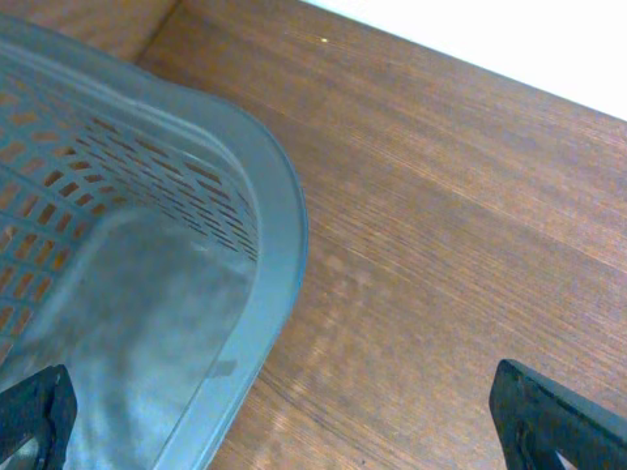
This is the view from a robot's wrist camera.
<question>How far should the end effector advance along its axis to be level with the grey basket at pixel 30,139? A rough figure will do.</question>
<answer>11 inches</answer>
<question>Relative to my fingertips, how far to the side is the grey basket at pixel 30,139? A rough figure will do.</question>
<answer>8 inches left</answer>
